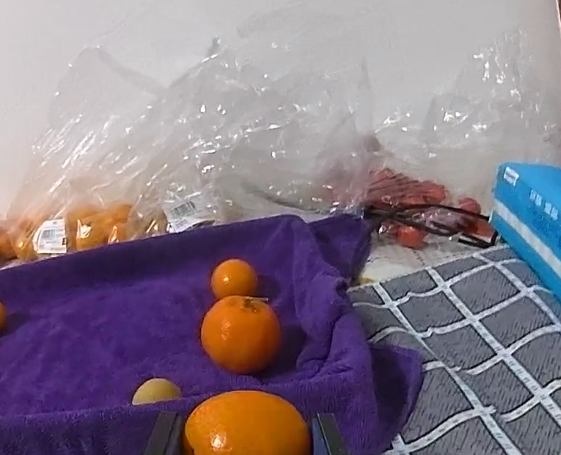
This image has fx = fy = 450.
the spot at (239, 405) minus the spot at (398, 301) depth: -7.4 inches
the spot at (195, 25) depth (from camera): 18.7 inches
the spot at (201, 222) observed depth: 16.2 inches
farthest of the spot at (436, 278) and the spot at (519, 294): The spot at (436, 278)
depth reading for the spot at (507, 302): 10.1 inches
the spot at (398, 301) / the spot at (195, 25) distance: 15.0 inches
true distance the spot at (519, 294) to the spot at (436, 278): 2.5 inches
